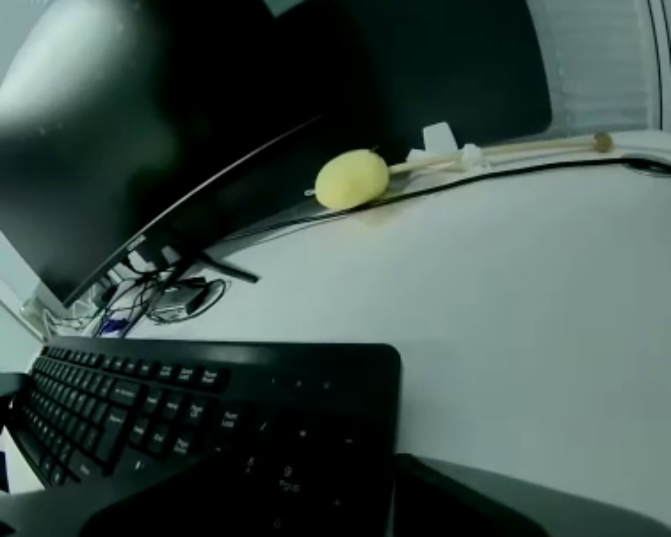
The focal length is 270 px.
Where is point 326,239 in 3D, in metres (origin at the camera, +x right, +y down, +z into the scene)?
(-0.010, -0.034, 0.318)

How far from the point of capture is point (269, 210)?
0.451 meters

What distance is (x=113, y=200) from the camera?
31.0 centimetres

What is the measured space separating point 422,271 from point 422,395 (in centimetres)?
10.5

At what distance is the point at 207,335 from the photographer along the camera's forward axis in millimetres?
272

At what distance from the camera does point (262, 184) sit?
1.372ft

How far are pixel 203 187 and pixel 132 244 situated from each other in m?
0.157

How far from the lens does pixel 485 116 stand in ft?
1.024

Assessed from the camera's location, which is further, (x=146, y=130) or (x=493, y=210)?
(x=146, y=130)

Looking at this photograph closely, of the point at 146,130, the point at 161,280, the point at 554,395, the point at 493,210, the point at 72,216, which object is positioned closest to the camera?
the point at 554,395

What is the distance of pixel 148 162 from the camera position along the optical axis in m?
0.290

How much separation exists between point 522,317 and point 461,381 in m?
0.057

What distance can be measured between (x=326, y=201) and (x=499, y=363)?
264 millimetres

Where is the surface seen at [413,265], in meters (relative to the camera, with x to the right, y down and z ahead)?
(0.064, -0.003, 0.222)

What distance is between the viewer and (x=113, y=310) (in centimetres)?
44.1

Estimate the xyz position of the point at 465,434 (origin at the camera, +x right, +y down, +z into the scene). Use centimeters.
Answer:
(6.5, 7.7, 10.8)

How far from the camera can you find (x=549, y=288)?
0.500 feet

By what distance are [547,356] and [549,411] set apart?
3.2 cm

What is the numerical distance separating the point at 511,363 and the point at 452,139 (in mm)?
299

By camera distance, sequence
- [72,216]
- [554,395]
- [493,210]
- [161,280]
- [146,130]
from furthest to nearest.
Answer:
[161,280], [72,216], [146,130], [493,210], [554,395]

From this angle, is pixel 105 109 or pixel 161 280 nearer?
pixel 105 109

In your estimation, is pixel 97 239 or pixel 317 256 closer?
pixel 317 256

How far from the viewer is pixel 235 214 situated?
1.510ft
